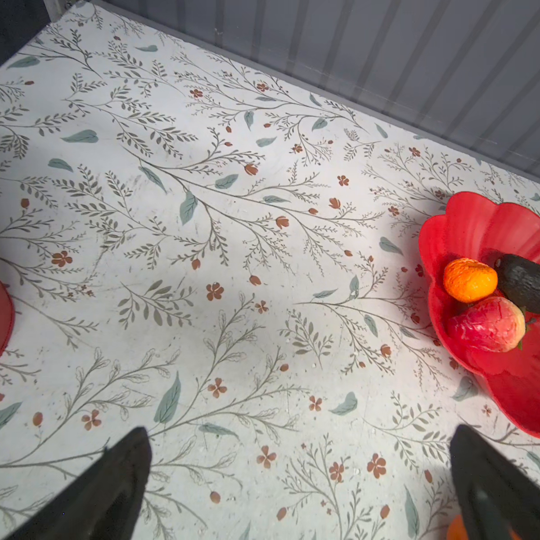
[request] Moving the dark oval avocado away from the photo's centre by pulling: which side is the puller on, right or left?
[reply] right
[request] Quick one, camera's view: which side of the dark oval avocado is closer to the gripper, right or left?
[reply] left
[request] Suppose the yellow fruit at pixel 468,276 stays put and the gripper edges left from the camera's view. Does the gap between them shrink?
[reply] no
